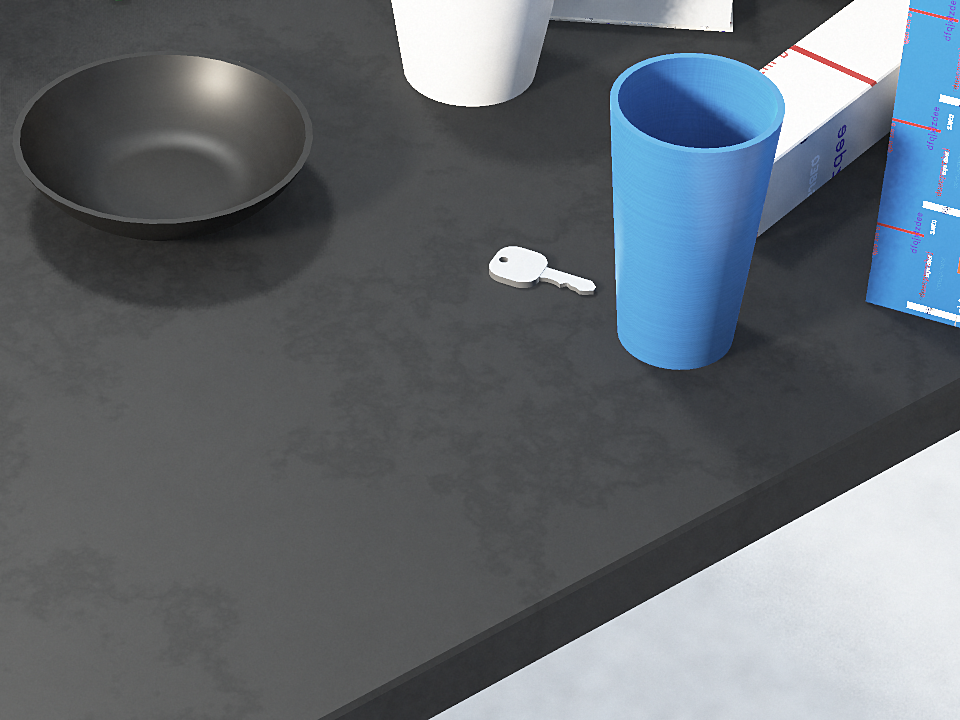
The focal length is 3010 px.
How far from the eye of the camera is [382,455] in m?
1.15

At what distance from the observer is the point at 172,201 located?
1.27 metres

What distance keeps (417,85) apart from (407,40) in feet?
0.08

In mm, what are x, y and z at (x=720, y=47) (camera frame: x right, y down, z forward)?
(110, -143, 1378)

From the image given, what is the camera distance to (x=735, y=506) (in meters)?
1.14

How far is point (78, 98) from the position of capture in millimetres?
1290

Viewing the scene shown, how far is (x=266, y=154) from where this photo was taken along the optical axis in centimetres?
128.2

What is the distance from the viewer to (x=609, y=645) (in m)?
2.25

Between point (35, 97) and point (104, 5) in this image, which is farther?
point (104, 5)

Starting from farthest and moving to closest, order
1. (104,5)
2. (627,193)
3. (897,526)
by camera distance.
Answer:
(897,526)
(104,5)
(627,193)

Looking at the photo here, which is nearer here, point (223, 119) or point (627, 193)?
point (627, 193)

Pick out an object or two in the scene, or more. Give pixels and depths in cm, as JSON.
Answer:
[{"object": "key", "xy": [532, 271], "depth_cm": 123.9}]

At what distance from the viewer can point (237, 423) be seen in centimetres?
116.4

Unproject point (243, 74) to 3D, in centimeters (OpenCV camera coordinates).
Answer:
(-10.2, -12.3, 129.7)

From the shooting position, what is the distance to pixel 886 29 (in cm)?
132.8

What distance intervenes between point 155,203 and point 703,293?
0.805 ft

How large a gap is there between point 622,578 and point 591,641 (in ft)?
3.76

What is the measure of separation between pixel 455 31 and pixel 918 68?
0.758 ft
